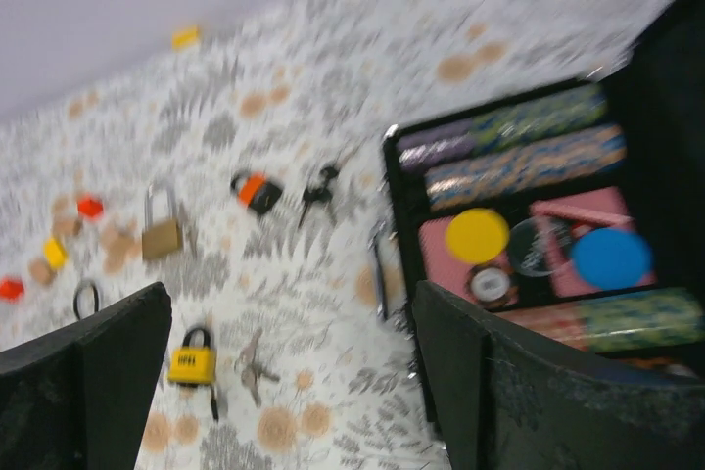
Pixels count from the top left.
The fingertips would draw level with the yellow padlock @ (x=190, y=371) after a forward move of 95 millimeters.
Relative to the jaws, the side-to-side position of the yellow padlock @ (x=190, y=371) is 107 millimeters left.
